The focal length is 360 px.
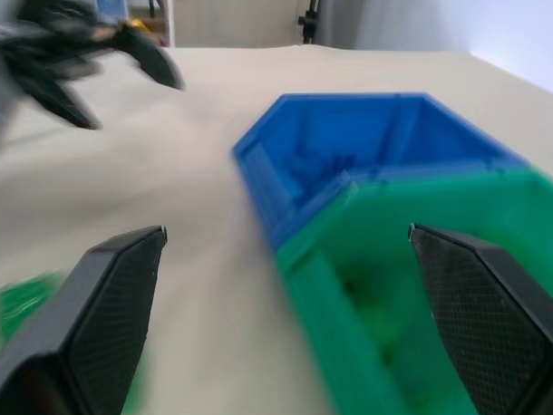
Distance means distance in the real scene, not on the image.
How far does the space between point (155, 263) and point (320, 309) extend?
10.2 cm

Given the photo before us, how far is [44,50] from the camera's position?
22.1cm

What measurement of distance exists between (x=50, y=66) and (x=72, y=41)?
23mm

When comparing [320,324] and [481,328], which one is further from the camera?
[320,324]

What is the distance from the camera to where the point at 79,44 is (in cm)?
23.2

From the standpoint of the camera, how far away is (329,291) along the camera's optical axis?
0.173 metres

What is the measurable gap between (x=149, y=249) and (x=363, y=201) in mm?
124

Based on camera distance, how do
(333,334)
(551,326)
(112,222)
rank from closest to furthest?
(551,326) → (333,334) → (112,222)

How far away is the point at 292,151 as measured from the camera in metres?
0.297

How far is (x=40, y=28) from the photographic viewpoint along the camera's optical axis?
0.717 feet

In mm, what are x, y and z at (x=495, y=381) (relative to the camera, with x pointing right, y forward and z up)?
(40, 65, -32)

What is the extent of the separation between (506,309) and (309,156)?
0.250 metres

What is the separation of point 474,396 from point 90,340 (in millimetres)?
74

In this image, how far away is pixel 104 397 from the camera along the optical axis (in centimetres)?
6.2

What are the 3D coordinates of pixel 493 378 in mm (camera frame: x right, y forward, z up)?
(40, 65, -32)

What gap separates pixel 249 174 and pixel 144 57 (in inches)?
4.44

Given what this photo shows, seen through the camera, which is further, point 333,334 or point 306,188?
point 306,188

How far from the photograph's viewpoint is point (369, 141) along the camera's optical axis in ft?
1.034

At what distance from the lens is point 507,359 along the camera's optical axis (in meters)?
0.062

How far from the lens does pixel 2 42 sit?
208 mm

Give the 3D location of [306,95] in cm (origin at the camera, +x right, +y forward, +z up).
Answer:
(2.3, 27.7, 8.7)

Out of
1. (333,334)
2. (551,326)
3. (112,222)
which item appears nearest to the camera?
(551,326)

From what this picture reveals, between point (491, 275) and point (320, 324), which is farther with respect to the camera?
point (320, 324)
